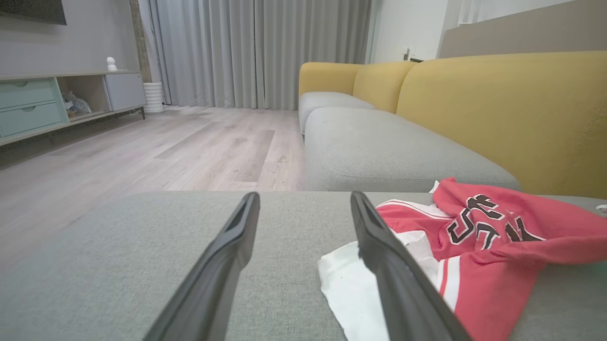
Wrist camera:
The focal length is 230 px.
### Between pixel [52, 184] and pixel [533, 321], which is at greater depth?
pixel [52, 184]

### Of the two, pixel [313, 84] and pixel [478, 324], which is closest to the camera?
pixel [478, 324]

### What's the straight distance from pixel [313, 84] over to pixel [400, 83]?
1341 millimeters

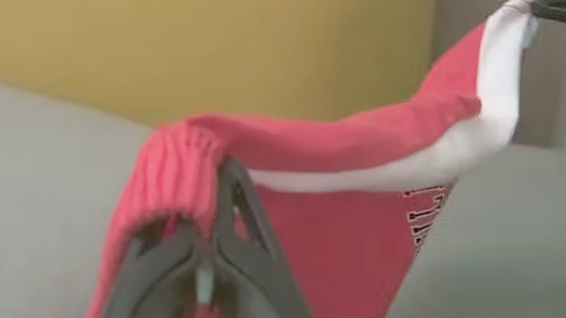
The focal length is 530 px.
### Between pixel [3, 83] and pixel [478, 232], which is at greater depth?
pixel [3, 83]

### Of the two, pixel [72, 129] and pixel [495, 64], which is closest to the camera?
pixel [495, 64]

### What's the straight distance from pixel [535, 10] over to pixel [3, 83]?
996 millimeters

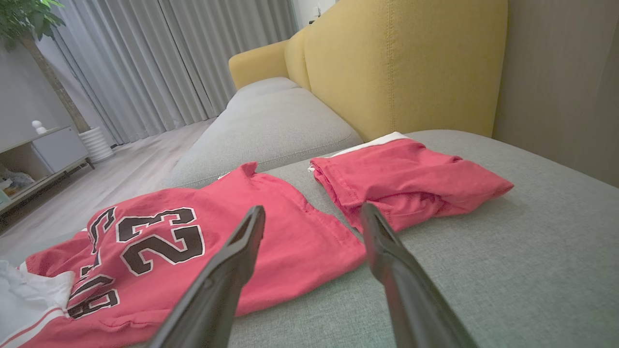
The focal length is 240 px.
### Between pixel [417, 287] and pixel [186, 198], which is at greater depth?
pixel [186, 198]

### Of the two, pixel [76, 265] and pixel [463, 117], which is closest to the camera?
pixel [76, 265]

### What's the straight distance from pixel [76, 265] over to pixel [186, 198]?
142 millimeters

